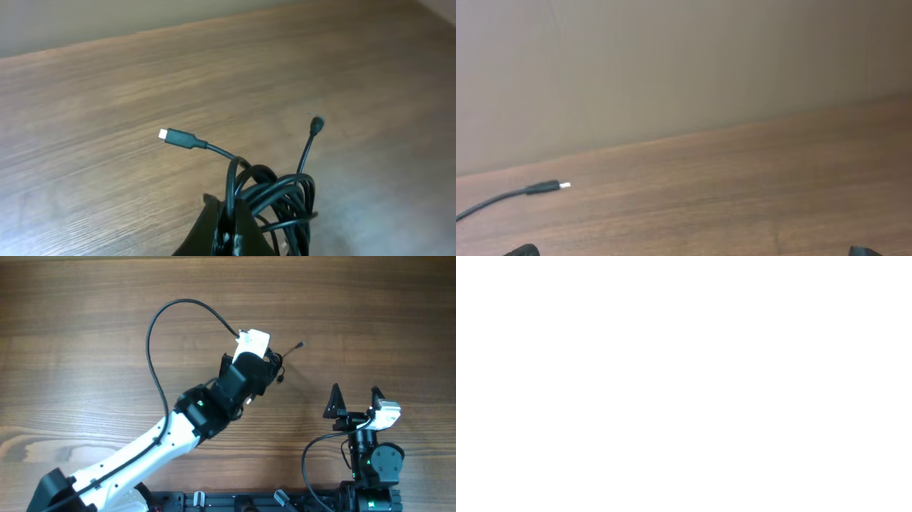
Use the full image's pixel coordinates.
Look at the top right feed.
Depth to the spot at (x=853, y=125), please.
Close to 53.4 cm.

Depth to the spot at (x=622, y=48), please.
Close to 59.6 cm.

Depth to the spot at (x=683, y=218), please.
Close to 40.3 cm.

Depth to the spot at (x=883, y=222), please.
Close to 32.5 cm.

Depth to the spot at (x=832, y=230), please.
Close to 33.0 cm.

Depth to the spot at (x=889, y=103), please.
Close to 58.1 cm.

